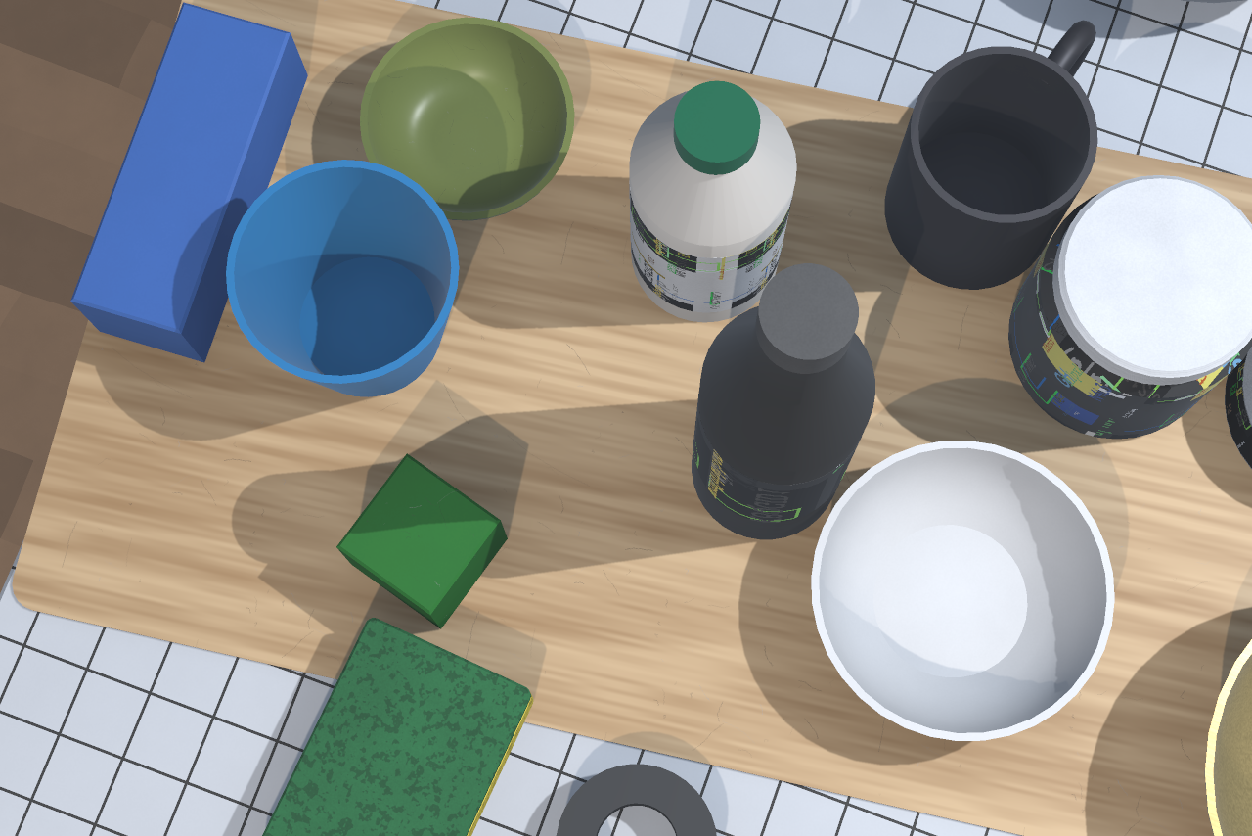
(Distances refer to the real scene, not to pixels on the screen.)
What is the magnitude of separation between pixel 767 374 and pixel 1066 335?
0.564 ft

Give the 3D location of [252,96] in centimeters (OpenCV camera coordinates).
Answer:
(-14.9, -12.8, 84.2)

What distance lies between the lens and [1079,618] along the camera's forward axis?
0.82 metres

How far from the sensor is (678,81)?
0.89m

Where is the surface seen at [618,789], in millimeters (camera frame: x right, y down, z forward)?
(-3, 143, 809)

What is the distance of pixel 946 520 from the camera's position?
84.4 centimetres

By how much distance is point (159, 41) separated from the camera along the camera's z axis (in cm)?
159.4

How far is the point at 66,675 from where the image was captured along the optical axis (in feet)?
2.75

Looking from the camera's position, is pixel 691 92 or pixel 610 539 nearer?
pixel 691 92

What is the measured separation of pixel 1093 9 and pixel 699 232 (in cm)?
24.5

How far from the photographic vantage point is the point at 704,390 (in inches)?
28.21

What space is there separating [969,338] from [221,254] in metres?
0.31

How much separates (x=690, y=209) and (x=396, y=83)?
179 millimetres

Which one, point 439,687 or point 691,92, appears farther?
point 439,687

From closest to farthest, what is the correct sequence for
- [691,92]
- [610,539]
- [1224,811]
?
1. [691,92]
2. [1224,811]
3. [610,539]

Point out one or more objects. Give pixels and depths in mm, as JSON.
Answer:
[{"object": "bowl", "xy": [469, 116], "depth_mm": 885}, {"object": "cube", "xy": [424, 540], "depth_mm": 804}]

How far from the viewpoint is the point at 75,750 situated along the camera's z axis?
83.3cm

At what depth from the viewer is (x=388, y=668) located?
0.81 m
